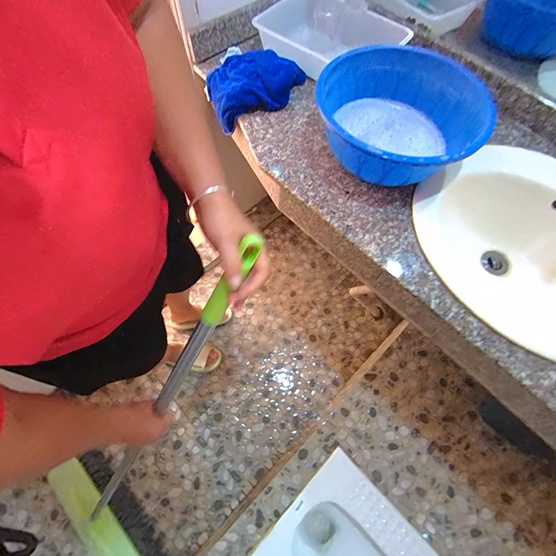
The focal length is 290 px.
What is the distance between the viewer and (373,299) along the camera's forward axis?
4.008 feet

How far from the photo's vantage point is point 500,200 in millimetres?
615

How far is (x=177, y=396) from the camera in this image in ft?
3.48

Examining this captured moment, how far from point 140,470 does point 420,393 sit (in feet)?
3.18

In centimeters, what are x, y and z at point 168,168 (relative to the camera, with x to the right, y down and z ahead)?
(-12.9, -12.9, 34.1)

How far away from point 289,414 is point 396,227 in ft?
2.72

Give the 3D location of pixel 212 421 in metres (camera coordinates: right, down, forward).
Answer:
(-0.234, 0.516, 1.044)

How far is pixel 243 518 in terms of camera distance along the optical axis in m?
0.82

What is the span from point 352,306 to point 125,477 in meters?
1.01

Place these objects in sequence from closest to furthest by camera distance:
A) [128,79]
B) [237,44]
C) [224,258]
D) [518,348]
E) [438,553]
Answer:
[128,79], [224,258], [518,348], [237,44], [438,553]

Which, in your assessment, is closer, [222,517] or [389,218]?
[389,218]

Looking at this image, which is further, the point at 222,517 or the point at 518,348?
the point at 222,517

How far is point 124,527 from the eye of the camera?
892mm

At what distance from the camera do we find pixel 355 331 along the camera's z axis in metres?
1.18

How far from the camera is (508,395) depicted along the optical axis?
1.640 ft

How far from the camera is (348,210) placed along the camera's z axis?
0.55 metres

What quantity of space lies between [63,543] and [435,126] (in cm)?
154.6

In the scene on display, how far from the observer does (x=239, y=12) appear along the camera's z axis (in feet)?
2.17

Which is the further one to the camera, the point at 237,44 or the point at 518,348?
the point at 237,44

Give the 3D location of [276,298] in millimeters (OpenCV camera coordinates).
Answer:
(-8, 86, 1215)

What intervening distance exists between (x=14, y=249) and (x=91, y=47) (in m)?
0.14

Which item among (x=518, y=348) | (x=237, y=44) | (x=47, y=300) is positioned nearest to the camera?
(x=47, y=300)

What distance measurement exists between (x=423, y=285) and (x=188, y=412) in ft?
3.04
